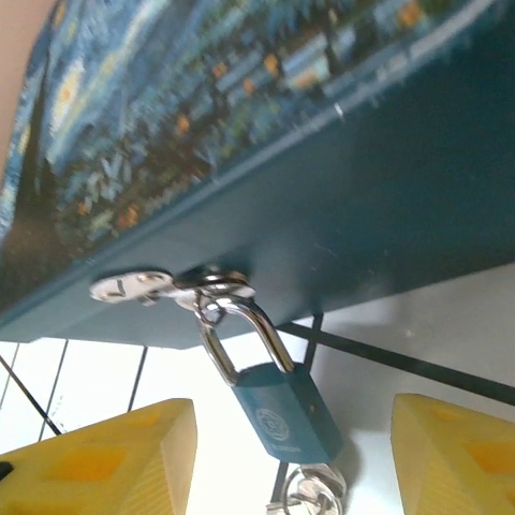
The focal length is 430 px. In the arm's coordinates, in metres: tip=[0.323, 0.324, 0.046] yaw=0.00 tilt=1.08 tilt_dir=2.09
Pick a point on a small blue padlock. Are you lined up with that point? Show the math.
Small blue padlock: pixel (278, 396)
Going straight down, the gripper lands at: (326, 419)
Error right in the image ≈ -0.007 m
Error up in the image ≈ 0.005 m
Image right, in the arm's axes = (cos(yaw), sin(yaw)) = (cos(0.00), sin(0.00)) = (1.000, 0.000)
Image up, in the arm's axes = (-sin(yaw), cos(yaw)) = (0.000, 1.000)
Move = error right × image right + error up × image up = -0.007 × (1.000, 0.000) + 0.005 × (0.000, 1.000) = (-0.007, 0.005) m
New position = tip + move = (0.323, 0.324) + (-0.007, 0.005) = (0.316, 0.329) m
Length of the move = √((-0.007)² + 0.005²) = 0.009 m
Lined up (within 0.02 m)? 0.009 < 0.02, so yes
